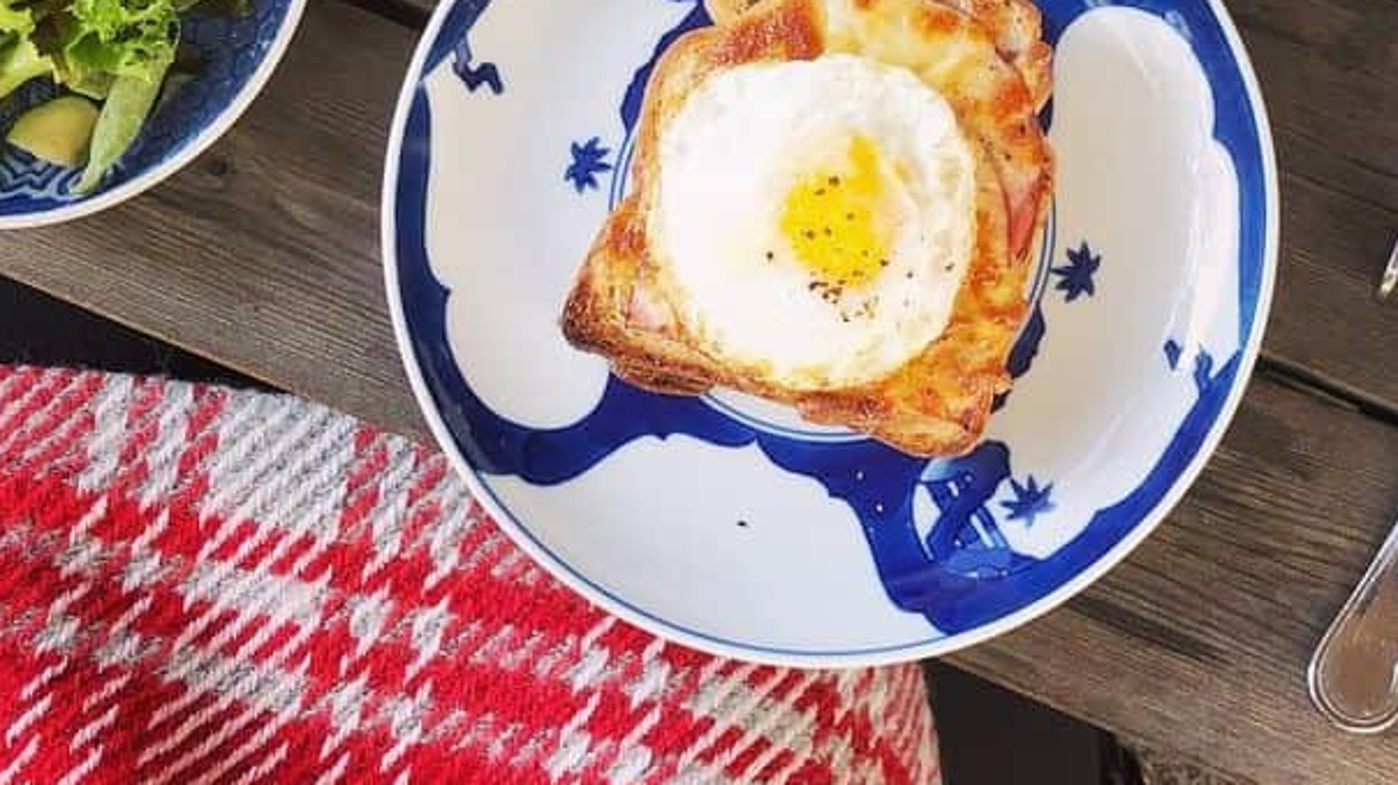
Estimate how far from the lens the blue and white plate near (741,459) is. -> 30.2 inches
